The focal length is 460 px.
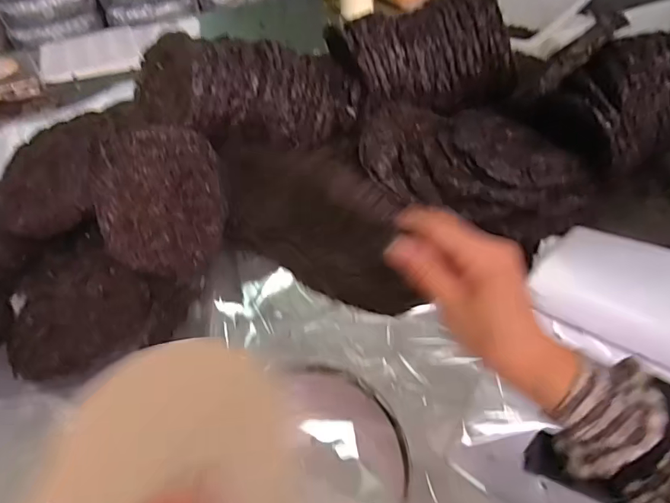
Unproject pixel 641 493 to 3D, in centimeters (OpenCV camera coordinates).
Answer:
(18.2, 14.4, 27.9)

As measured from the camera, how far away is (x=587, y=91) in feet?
2.235

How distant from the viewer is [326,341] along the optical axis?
0.557 meters

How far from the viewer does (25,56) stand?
128.8 centimetres

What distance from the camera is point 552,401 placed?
0.956 ft

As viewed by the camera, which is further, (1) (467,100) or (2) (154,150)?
(1) (467,100)

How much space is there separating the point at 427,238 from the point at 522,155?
0.442 m

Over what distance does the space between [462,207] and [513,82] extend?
0.274 m

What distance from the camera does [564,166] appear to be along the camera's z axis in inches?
27.15

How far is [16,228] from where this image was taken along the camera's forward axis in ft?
2.143

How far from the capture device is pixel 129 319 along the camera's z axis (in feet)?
1.943

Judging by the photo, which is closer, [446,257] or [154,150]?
[446,257]

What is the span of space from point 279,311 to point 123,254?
251 mm

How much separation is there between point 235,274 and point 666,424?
1.614 feet

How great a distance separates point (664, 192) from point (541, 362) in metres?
0.663

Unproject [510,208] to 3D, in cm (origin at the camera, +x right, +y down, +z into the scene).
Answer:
(24.7, -6.0, 66.5)

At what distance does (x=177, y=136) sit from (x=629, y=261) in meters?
0.653

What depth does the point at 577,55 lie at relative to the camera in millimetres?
684

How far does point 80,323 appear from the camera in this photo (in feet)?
1.923

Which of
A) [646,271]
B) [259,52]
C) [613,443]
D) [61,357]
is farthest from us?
[259,52]

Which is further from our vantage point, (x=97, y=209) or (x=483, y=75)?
(x=483, y=75)

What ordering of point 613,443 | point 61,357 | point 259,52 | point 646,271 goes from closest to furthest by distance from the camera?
point 613,443 < point 61,357 < point 646,271 < point 259,52

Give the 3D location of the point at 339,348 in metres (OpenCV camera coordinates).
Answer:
(0.004, 0.116, 0.544)
